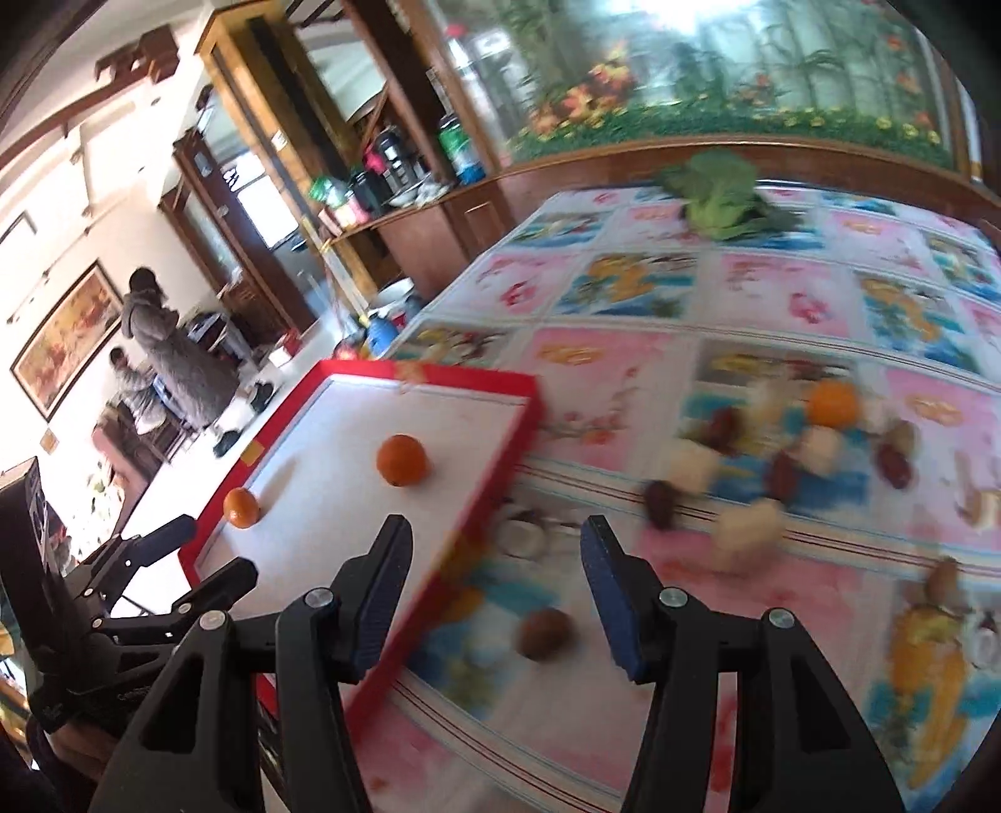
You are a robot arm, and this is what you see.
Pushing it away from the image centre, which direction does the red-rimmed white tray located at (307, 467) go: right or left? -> left
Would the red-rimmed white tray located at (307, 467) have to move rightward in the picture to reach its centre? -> yes
